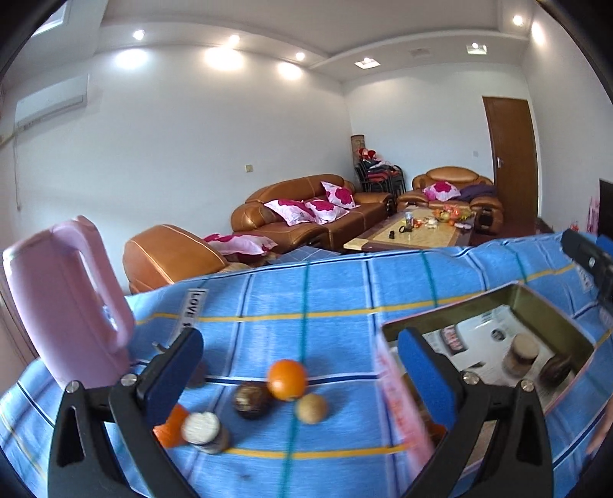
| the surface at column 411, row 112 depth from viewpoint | 312.0 centimetres |
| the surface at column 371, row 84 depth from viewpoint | 329.7 centimetres |
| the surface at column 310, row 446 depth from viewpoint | 13.7 centimetres |
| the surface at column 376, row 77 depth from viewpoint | 318.2 centimetres |
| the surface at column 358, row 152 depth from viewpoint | 382.0 centimetres |
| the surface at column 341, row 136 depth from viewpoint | 371.1 centimetres |
